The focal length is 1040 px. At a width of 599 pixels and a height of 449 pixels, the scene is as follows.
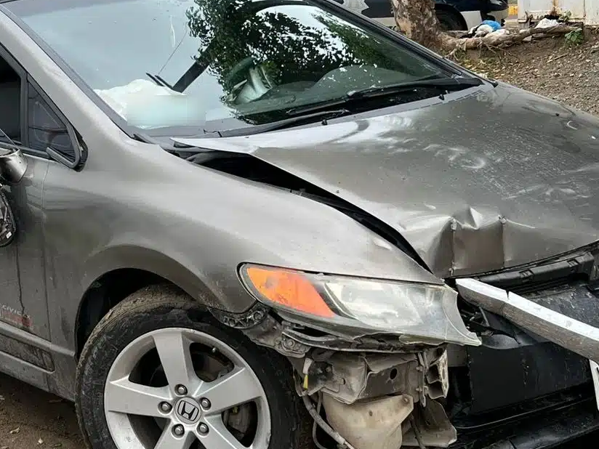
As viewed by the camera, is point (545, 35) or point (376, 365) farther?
point (545, 35)

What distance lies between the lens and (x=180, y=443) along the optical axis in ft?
9.55

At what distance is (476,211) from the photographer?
9.10 feet

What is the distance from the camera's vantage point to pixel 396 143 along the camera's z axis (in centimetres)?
314

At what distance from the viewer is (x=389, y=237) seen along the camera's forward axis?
8.96ft

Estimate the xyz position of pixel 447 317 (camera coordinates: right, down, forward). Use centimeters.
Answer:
(36, 23, 259)

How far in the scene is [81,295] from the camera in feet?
10.1

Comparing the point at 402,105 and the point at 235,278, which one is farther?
the point at 402,105

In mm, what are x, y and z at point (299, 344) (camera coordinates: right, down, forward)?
(0, 301, 2620)

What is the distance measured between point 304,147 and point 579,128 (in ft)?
3.36

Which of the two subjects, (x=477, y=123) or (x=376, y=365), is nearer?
(x=376, y=365)

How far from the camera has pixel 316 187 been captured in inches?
111

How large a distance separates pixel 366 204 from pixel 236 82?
3.10 feet

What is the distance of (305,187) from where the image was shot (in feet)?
9.46

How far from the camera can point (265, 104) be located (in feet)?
11.3

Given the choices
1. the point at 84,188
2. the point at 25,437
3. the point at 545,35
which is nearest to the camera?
the point at 84,188

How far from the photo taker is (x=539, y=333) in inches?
104

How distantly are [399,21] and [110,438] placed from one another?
8.04 meters

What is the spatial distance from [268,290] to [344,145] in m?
0.64

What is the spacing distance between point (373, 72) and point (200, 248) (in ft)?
4.43

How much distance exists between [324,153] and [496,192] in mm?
490

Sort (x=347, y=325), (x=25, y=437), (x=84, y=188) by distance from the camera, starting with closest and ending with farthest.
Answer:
(x=347, y=325), (x=84, y=188), (x=25, y=437)

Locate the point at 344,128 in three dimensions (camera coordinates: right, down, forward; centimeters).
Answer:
(14, -30, 325)
